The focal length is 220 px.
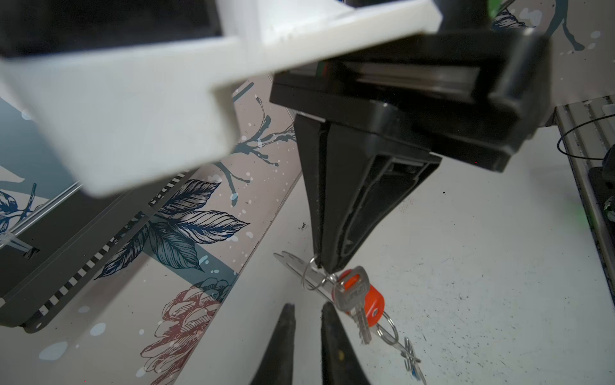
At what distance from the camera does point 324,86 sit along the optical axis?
8.6cm

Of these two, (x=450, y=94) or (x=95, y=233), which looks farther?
(x=95, y=233)

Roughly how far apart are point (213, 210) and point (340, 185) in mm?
637

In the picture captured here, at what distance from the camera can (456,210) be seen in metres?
0.467

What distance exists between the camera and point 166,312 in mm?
547

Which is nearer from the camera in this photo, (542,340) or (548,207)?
(542,340)

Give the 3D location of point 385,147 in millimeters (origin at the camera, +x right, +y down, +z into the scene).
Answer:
(27, -13, 74)

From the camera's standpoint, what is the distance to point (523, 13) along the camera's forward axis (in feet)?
1.442

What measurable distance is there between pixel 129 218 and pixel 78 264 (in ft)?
0.275

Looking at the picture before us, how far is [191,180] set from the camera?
1.989 ft

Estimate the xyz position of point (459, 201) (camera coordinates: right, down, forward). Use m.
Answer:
(0.339, 0.028, 0.479)

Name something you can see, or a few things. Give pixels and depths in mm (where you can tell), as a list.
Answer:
- red-orange tag [374, 306]: 138 mm
- keyring [295, 266]

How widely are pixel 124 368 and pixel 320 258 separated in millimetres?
647

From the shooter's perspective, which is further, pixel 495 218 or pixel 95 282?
pixel 95 282

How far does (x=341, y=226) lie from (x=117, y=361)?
665mm

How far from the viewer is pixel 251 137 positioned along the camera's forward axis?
75.4cm

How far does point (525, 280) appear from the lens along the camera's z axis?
0.338 metres

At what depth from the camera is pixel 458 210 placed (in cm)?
46.5
